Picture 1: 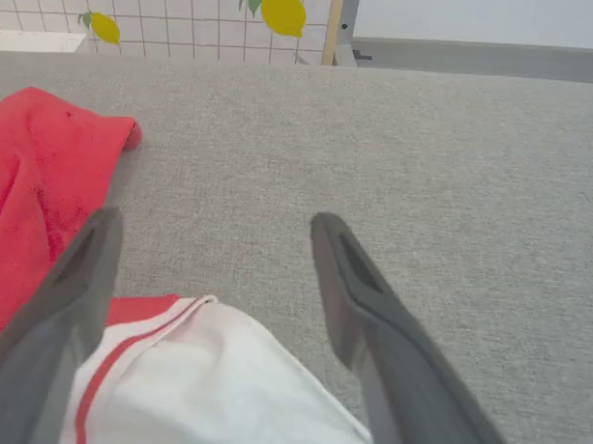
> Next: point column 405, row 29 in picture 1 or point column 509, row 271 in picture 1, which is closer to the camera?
point column 509, row 271 in picture 1
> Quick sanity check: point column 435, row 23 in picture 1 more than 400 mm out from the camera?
yes
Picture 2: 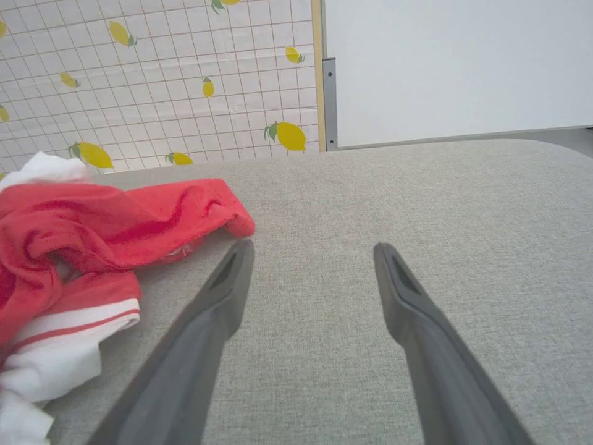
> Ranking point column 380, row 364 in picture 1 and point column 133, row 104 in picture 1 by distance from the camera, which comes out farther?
point column 133, row 104 in picture 1
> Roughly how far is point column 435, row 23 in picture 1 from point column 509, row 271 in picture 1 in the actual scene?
928 mm
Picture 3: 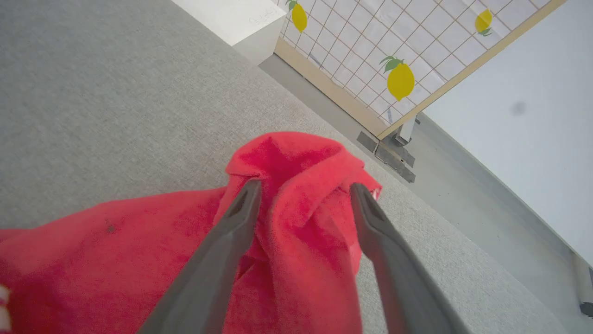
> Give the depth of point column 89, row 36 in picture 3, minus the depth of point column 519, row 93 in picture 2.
-830 mm
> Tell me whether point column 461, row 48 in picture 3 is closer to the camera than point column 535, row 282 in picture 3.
yes
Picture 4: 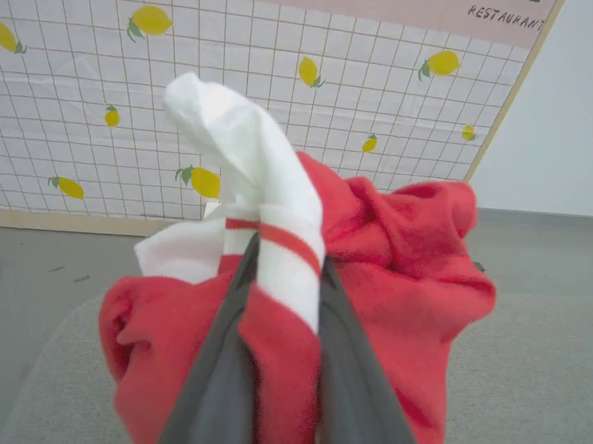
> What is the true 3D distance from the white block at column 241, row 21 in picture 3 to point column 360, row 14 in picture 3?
298 mm
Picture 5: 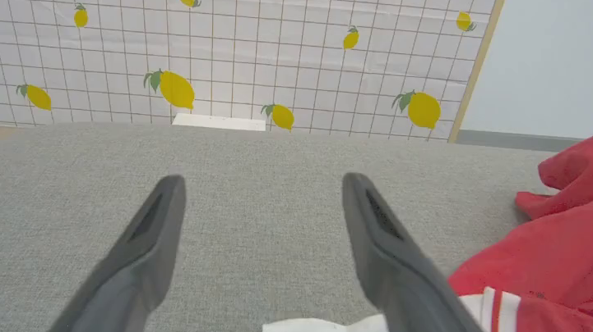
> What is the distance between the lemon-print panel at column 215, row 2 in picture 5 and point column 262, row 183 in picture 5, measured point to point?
613 mm
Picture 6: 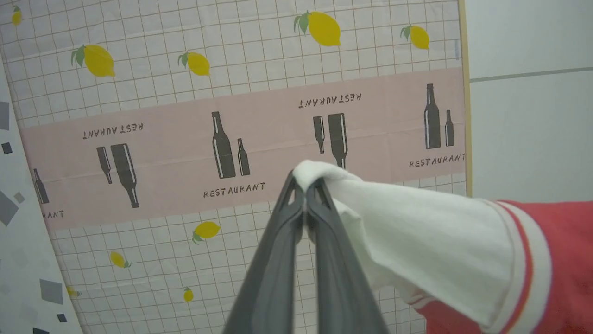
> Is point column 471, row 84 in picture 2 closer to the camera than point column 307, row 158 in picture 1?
no
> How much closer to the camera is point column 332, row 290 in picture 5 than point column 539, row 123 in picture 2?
812 mm
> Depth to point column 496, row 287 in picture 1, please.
247 mm
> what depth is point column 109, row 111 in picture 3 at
156 mm
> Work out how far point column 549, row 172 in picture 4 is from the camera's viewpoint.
1157 mm
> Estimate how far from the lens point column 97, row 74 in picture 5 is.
885 mm
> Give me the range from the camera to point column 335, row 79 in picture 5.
936 mm
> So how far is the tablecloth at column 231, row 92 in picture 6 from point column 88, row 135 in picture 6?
408 mm
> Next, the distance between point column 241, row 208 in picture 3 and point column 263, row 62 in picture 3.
773 mm
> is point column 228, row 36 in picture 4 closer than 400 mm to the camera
no
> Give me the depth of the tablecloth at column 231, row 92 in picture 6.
594 mm
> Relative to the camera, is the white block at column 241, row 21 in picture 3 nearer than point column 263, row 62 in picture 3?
yes
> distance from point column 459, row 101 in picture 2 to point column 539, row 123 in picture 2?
337 mm
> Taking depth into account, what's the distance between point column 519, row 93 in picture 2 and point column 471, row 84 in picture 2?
182 mm
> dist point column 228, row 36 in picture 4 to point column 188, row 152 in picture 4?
272 mm
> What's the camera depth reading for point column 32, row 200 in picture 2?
190 mm
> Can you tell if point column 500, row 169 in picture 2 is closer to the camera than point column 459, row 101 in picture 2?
yes
